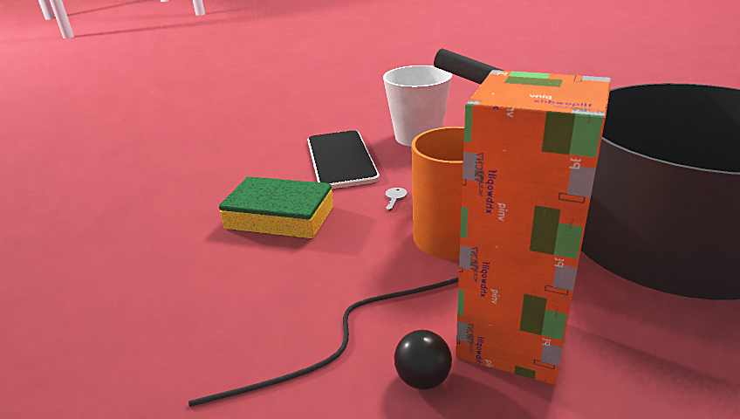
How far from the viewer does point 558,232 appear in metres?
0.30

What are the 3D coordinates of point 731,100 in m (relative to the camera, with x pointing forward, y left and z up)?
(0.507, -0.352, 0.106)

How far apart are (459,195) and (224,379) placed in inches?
9.42

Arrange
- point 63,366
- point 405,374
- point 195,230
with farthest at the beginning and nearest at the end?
point 195,230, point 63,366, point 405,374

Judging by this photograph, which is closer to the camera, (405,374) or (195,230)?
(405,374)

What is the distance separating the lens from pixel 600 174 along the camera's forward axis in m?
0.44

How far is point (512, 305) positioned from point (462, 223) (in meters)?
0.07

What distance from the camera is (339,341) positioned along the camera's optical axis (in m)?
0.41

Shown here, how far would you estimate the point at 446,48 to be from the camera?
1122mm

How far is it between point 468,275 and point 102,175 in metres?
0.55

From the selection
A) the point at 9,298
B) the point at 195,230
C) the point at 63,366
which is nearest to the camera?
the point at 63,366

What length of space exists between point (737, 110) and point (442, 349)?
1.297 ft

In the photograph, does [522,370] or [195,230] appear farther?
[195,230]

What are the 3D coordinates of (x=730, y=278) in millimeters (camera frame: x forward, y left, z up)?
(409, -283, -54)

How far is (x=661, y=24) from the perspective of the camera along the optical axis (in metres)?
1.19

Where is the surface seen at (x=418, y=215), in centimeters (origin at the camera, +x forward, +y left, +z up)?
(48.7, -4.5, -0.5)

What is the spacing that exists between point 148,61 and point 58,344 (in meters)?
0.91

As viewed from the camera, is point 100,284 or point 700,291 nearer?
point 700,291

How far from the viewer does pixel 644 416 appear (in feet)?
1.10

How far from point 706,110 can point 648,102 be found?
0.177ft

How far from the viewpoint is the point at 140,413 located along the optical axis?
1.183 feet

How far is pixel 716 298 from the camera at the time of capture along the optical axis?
42.1 cm

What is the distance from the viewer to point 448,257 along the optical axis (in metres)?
0.49
